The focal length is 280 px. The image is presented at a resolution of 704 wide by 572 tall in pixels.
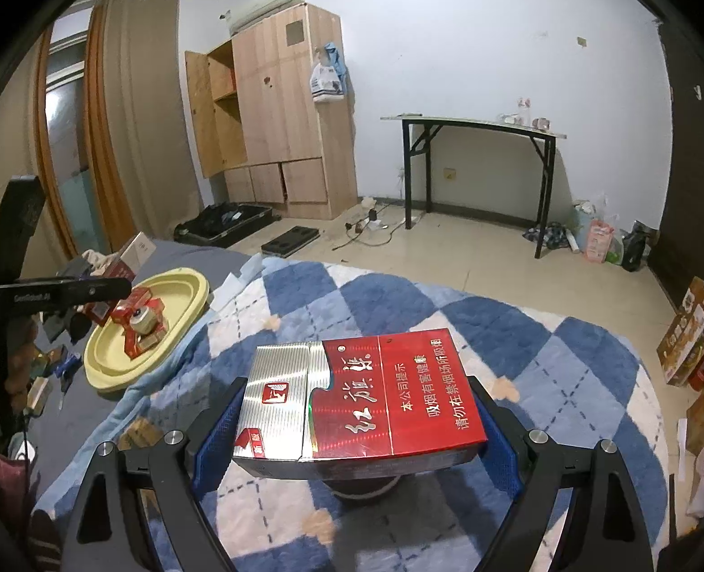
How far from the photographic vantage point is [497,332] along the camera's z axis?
0.943ft

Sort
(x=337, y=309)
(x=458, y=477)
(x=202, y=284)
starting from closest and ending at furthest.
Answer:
(x=458, y=477)
(x=337, y=309)
(x=202, y=284)

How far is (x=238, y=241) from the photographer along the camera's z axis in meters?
1.881

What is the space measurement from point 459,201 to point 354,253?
959 mm

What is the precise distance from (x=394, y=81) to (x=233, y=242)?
5.401 ft

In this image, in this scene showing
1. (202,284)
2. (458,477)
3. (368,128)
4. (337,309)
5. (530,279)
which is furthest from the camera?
(368,128)

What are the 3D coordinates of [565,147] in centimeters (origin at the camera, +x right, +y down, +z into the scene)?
(138.3, -93.6, 125.2)

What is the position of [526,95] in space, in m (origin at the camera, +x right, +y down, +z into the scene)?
(1.103, -1.242, 1.205)

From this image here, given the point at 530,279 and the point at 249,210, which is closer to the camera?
the point at 530,279

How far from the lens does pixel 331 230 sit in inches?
73.81

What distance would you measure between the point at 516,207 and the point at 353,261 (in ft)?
4.114

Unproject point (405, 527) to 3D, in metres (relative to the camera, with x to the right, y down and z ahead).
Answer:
(0.041, 0.181, 0.148)

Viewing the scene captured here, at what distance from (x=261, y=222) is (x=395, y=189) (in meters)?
1.067

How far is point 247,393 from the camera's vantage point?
0.097m

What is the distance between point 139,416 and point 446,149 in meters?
2.096

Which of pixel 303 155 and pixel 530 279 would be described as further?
pixel 303 155

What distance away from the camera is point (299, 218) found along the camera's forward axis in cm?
210.9

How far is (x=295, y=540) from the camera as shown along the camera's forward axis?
148 millimetres

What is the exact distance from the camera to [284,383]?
10.1 cm

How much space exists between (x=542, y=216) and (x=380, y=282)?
1380 mm

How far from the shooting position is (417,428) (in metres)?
0.082

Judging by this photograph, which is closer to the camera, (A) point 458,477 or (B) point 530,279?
(A) point 458,477

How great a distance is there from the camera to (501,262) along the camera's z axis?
138.6 centimetres
